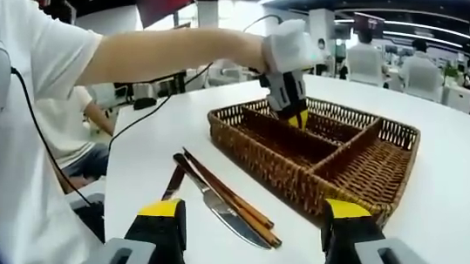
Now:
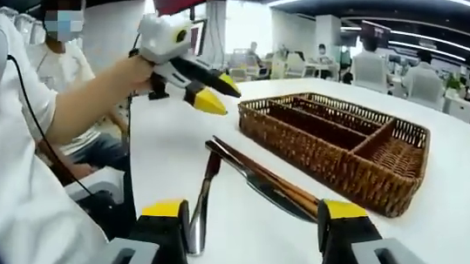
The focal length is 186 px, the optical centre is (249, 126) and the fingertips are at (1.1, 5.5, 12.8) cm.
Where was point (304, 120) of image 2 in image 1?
[275, 127]
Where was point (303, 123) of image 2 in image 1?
[274, 130]
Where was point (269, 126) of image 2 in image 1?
[233, 138]
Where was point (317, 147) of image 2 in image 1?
[276, 163]
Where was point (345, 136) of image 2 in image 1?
[316, 145]
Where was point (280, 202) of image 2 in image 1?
[231, 223]
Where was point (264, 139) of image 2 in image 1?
[231, 150]
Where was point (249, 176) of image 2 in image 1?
[207, 193]
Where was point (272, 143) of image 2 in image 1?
[237, 154]
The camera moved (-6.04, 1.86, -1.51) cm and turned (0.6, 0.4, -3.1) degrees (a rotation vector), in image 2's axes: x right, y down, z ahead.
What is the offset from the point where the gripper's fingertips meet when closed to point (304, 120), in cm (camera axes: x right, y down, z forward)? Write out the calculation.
Match in image 1: (275, 127)
Lens distortion: too large to triangulate
Depth ≈ 33.3 cm
Right of the camera ≈ 10.2 cm
Down from the camera ≈ -1.1 cm
Offset = (right, down, depth) - fingertips = (10.2, -1.1, 33.3) - (1.1, 5.5, 12.8) = (9.1, -6.6, 20.5) cm
Is that point where the fingertips would close? no
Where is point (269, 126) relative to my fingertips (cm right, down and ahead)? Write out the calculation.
Match in image 1: (233, 138)
Lens distortion: small
With the camera's turn undone = (233, 138) rotated by (-0.6, -0.4, 3.1) degrees = (231, 139)
Shift in x = 231 - 269 = -38 px
Pixels from centre = 231 - 249 = -18 px
Depth = (focal length * move right - pixels from centre * move ahead) / shift = (186 * (-6.04) - (-18) * (-1.51)) / (-38) = (-1123.44 - 27.18) / (-38) = -1150.62 / (-38) = 30.3 cm
Right of the camera = (x - centre x) * depth / focal length = (269 - 249) * 30.3 / 186 = 3.3 cm
Down from the camera = (y - centre y) * depth / focal length = (126 - 126) * 30.3 / 186 = 0.0 cm
Offset = (right, down, depth) - fingertips = (3.3, 0.0, 30.3) - (1.1, 5.5, 12.8) = (2.2, -5.5, 17.5) cm
Is that point where the fingertips would close? no
